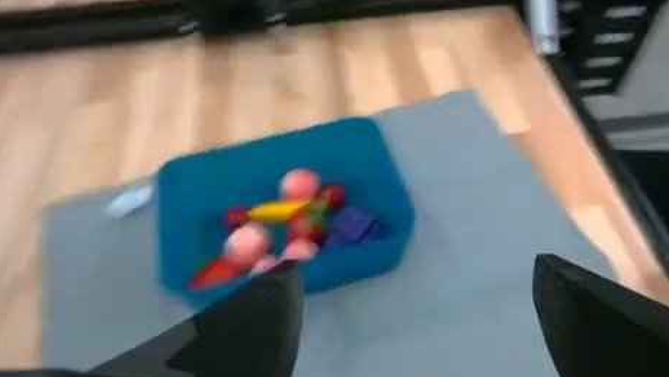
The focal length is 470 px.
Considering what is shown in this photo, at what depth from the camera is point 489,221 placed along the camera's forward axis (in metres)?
0.42

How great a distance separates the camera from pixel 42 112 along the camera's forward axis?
55.1 centimetres

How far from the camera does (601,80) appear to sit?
72.0cm

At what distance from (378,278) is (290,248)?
0.08 metres

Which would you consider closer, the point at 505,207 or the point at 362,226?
the point at 362,226

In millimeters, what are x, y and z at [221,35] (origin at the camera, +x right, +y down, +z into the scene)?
(-143, -196, 619)

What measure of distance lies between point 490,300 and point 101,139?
42.5 centimetres

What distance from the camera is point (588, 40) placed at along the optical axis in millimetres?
666

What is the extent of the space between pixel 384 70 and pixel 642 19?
0.41 meters

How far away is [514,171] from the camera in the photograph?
0.45 metres

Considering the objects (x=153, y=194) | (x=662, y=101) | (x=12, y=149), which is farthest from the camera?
(x=662, y=101)

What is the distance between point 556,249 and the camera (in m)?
0.39

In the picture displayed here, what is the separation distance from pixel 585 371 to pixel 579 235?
0.36 metres

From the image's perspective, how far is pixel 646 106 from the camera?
65.27 inches

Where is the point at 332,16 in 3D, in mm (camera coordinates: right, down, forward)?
(-2, -225, 622)

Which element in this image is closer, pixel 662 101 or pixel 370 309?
pixel 370 309

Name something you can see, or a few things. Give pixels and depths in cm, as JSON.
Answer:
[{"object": "tupperware", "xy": [284, 221], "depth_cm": 41.5}]

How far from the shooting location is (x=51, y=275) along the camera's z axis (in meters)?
0.42
